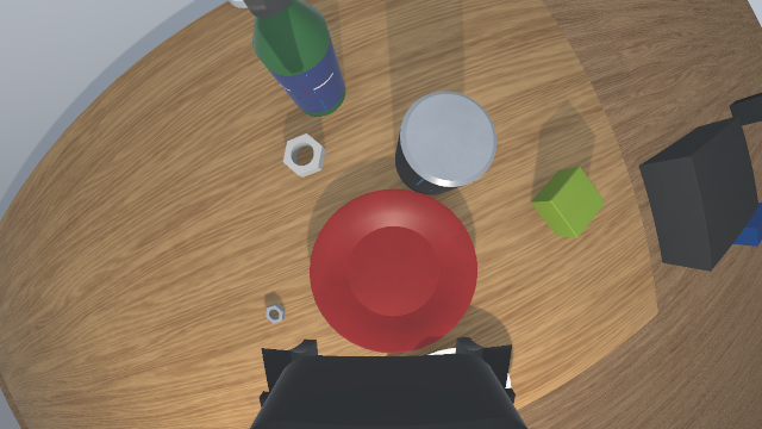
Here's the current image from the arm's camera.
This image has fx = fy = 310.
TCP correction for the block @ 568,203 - 0.19 m right; 0.08 m up
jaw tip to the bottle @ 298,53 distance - 0.20 m
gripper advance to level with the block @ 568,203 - 0.14 m
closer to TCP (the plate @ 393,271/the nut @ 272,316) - the plate
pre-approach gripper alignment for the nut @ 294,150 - 0.10 m left; 0.13 m up
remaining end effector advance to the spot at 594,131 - 0.19 m
